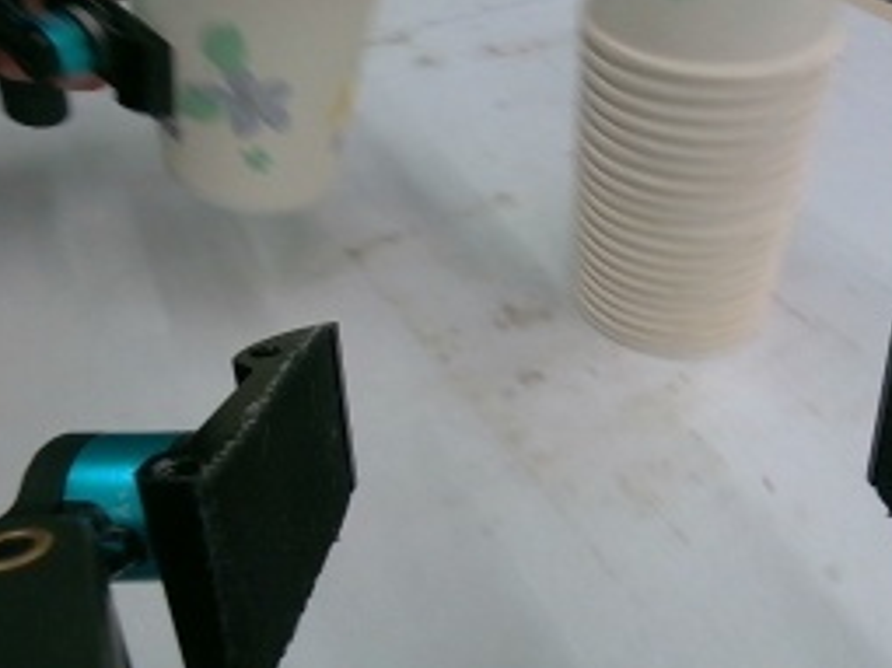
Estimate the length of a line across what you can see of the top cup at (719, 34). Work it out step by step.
Actual span ≈ 5.6 cm
Edge pixels: (606, 34), (827, 34)
Span in the image = 827 - 606 = 221 px
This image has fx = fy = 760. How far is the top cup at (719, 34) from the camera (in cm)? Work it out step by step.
Distance from the camera = focal length · actual span / span in the image = 760 · 5.6 / 221 = 19.3 cm
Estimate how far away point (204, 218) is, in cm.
31.2
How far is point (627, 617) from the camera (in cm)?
19.6
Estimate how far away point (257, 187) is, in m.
0.240
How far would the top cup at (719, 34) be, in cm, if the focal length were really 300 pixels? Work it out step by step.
Distance from the camera = focal length · actual span / span in the image = 300 · 5.6 / 221 = 7.6 cm
